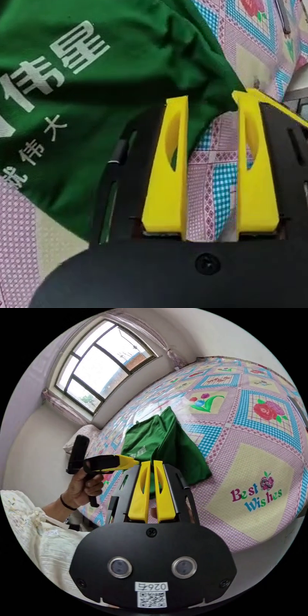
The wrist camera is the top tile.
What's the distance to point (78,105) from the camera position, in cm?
18
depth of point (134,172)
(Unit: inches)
3
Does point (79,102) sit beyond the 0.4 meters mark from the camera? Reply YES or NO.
NO
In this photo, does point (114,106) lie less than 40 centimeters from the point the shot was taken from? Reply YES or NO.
YES
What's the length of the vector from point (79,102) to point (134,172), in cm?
12
